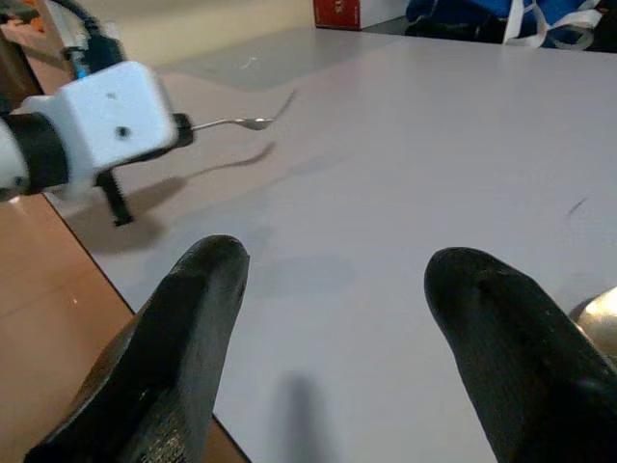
> The spoon at (x=598, y=313): more than 7 cm from the lens or not? Return a boolean.
True
> Which is the closer of the two, the spot at pixel (x=290, y=291) or the spot at pixel (x=256, y=433)? Tell me briefly.
Looks like the spot at pixel (x=256, y=433).
> depth from camera for the spot at pixel (x=348, y=254)
I need it in cm. Tell me briefly.
25 cm, roughly.
> Report the depth value at the spot at pixel (x=308, y=103). I need it in cm. Tell me briefly.
The spot at pixel (x=308, y=103) sits about 48 cm away.
